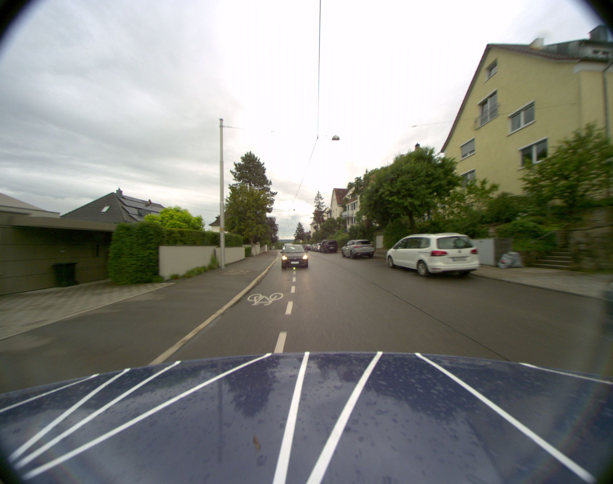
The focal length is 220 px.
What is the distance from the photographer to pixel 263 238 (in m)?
31.4

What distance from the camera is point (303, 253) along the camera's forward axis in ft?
45.2

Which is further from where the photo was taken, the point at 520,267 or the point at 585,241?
the point at 520,267

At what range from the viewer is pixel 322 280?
9.06m

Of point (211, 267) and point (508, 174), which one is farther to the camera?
point (508, 174)

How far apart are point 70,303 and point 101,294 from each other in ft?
3.18

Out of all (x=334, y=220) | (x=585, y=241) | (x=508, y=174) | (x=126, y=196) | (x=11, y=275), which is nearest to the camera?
(x=11, y=275)

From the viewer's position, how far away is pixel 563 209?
11273 mm

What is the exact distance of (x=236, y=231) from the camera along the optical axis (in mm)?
29724

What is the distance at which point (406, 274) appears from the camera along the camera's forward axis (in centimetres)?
951

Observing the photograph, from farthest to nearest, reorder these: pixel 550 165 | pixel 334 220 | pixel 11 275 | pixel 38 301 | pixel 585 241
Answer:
pixel 334 220
pixel 550 165
pixel 585 241
pixel 11 275
pixel 38 301

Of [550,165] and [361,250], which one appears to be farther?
[361,250]

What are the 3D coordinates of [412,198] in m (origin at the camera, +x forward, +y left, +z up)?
(17.44, -8.49, 3.75)

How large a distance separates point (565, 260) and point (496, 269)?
222 cm

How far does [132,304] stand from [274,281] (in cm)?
503

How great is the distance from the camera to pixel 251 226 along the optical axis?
98.3ft

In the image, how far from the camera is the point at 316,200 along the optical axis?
61900 mm

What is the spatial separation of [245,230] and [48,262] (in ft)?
73.7

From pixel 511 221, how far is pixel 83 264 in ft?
66.9

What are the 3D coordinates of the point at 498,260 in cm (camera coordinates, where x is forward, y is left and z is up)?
(963, -853, -71)

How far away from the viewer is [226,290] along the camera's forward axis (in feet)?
24.8

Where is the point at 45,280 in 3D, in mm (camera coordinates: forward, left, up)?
(7845, 9557, -1308)

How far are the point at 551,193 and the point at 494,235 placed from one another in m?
3.04
